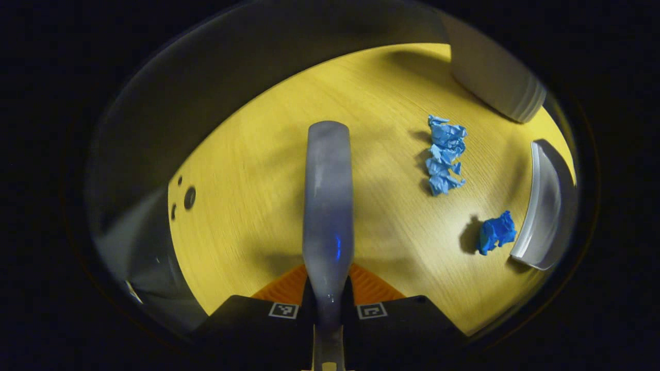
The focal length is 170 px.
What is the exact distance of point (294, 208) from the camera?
0.165 metres

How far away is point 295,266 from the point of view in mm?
148

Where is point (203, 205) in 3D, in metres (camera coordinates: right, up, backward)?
(-0.204, -0.031, -0.209)

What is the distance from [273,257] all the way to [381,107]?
0.771ft

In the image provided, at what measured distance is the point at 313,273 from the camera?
0.095 metres

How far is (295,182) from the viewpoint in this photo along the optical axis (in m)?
0.174

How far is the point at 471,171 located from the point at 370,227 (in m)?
0.128

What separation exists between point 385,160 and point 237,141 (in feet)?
0.725

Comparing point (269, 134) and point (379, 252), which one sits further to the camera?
point (269, 134)

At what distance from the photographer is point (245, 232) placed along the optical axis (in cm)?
17.3

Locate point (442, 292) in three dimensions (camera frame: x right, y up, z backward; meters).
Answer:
(0.109, -0.114, -0.099)

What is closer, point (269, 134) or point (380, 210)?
point (380, 210)

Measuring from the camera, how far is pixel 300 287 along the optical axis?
9.1 cm

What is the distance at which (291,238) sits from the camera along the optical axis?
157 millimetres

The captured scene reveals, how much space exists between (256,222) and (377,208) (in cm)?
13.3

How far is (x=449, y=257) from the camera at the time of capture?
0.111m

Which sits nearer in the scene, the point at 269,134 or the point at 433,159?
the point at 433,159

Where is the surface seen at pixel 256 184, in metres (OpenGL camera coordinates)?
(-0.089, 0.006, -0.188)

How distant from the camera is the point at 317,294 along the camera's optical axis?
0.089 metres

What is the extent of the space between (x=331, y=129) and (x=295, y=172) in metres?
0.077

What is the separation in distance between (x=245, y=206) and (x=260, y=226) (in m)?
0.037
